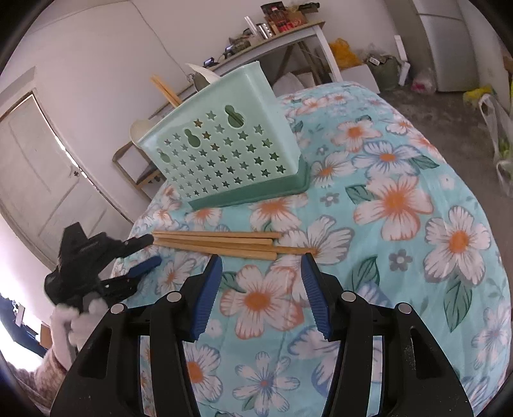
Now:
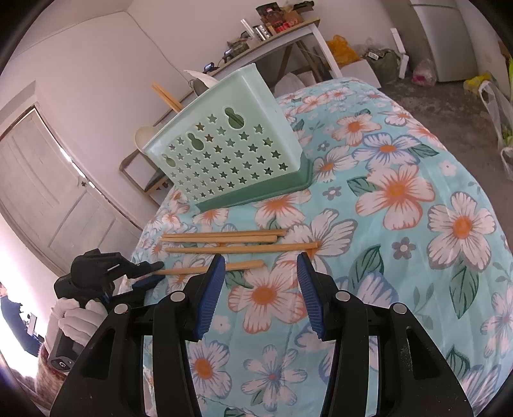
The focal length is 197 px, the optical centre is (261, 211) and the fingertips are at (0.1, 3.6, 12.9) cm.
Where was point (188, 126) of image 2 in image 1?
[185, 122]
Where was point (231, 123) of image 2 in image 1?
[230, 122]
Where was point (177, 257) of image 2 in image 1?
[168, 256]
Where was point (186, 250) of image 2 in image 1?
[177, 249]
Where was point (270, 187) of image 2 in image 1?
[265, 189]
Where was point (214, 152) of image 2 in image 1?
[210, 150]
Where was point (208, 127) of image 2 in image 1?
[206, 124]
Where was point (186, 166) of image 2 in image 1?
[180, 163]
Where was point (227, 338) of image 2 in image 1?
[219, 342]
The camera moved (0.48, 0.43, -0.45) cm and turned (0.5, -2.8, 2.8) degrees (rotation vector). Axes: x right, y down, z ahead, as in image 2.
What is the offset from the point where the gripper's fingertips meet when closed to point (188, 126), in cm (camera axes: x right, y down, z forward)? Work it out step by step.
Match in image 1: (185, 122)
Lens distortion: too large to triangulate
Depth ~ 19.1 cm
Right of the camera ~ -8.0 cm
Down from the camera ~ -9.3 cm
From the fingertips = (right, down, depth) - fingertips = (-8.0, -9.3, 19.1) - (0.1, 3.6, 12.9) = (-8.1, -12.9, 6.2) cm
Would the fingertips close on that exact spot? no
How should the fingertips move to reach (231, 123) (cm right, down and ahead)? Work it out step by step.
Match in image 1: (230, 122)
Lens distortion: small
Corrected for the turn = (230, 122) rotated by (-0.5, 2.8, -2.8) degrees = (236, 126)
Disparity in x = 236 - 231 = 5 px, too small to triangulate
Depth ~ 17.9 cm
Right of the camera ~ -3.0 cm
Down from the camera ~ -8.6 cm
From the fingertips = (right, down, depth) - fingertips = (-3.0, -8.6, 17.9) - (0.1, 3.6, 12.9) = (-3.1, -12.2, 5.0) cm
Would the fingertips close on that exact spot? no
